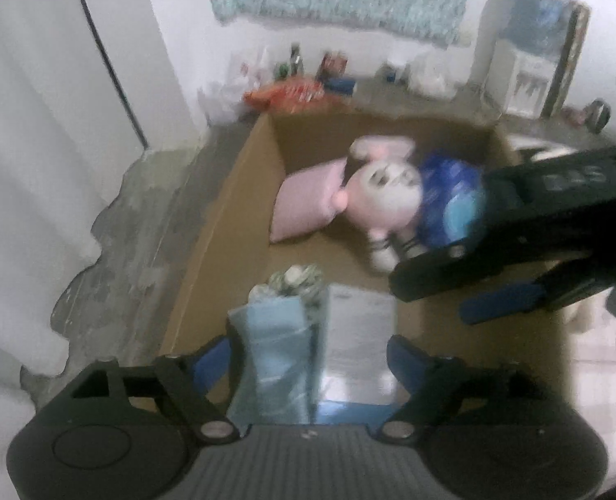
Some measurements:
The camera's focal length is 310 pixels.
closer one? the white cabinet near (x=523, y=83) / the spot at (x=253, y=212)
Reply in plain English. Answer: The spot at (x=253, y=212) is closer.
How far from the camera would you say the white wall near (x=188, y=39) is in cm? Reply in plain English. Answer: That's 98.9 centimetres.
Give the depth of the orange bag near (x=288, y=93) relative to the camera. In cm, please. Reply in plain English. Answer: Close to 107.3 centimetres.
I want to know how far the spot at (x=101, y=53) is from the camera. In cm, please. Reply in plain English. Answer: Somewhere near 85.4 centimetres.
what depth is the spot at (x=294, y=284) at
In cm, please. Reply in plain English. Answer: It's about 28.2 centimetres away.
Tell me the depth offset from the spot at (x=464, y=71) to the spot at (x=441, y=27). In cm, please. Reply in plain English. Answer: Something like -18.2 centimetres.
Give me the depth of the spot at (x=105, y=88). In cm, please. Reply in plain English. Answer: About 94.4 centimetres.
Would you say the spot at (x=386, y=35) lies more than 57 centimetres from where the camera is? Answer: Yes.
